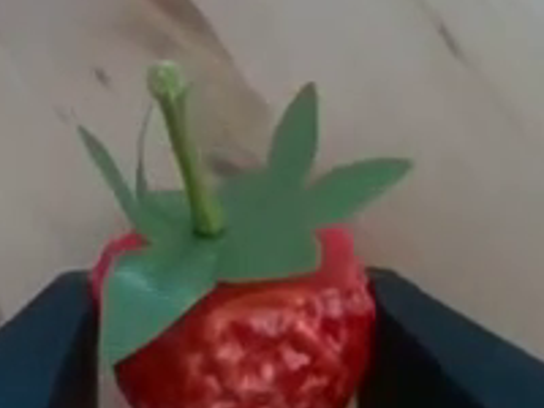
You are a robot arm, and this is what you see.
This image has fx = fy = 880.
> Which sits closer to the camera, pixel (325, 131) or the strawberry seen at (238, 330), in this frame?
strawberry seen at (238, 330)
> Camera-to-pixel (477, 104) range in centimeters? No need to be exact. Digits only.
12
> How far from the camera would you say pixel (365, 183) is in centimeters? No need to be exact. Digits only.
11
> Work out how far pixel (172, 194) is from the camera's viewpoint. Answer in centimeters. No need to be exact. Digits only.
11
> Please give distance of pixel (477, 104) from the strawberry seen at (238, 330). Answer in centimeters. No need to be exact. Digits only.
5
> Depth reading at pixel (450, 235) in centimeters? No need to be exact. Digits only.
12
